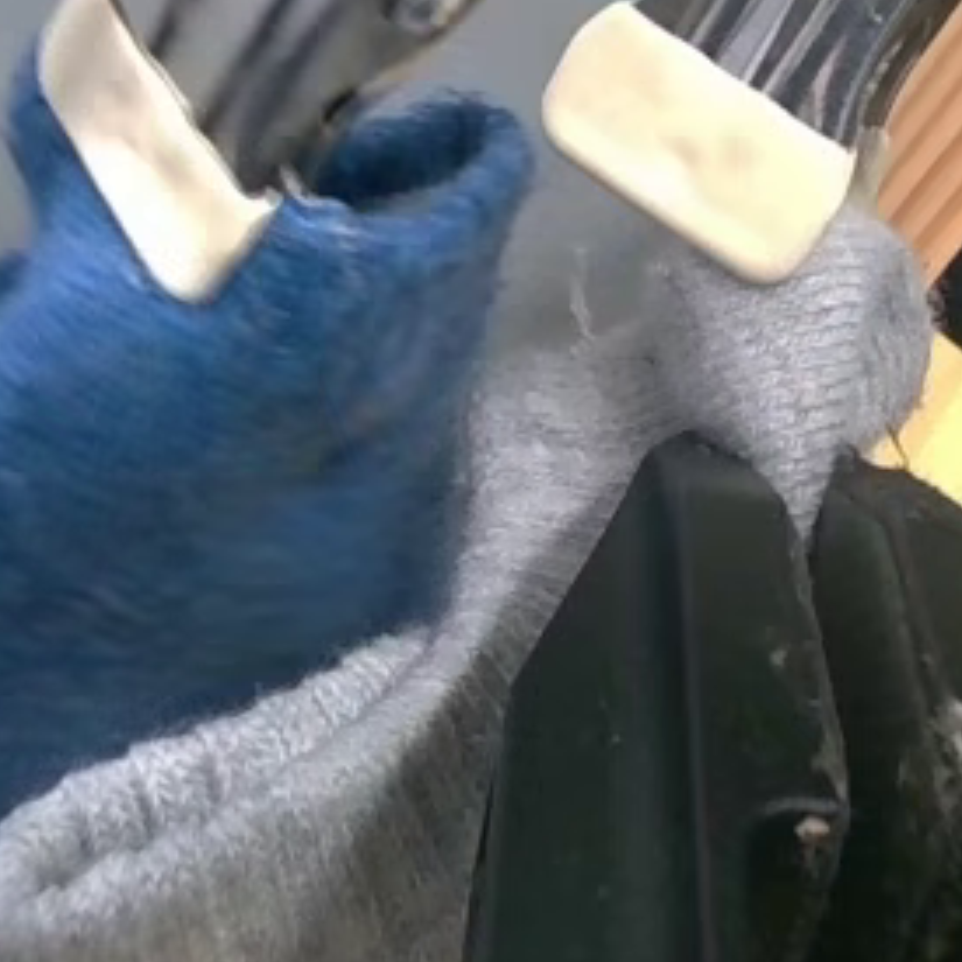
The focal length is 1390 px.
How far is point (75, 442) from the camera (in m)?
0.084
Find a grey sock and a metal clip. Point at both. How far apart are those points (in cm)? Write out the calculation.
Grey sock: at (376, 802), depth ≈ 8.4 cm
Metal clip: at (687, 64), depth ≈ 8.0 cm
Gap across the image ≈ 4.8 cm
Depth gap = 8.4 − 8.0 = 0.4 cm
Distance = √(gap across the image² + depth gap²) = √(4.8² + 0.4²) = 4.8 cm
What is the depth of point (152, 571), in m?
0.094
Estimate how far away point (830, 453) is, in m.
0.090
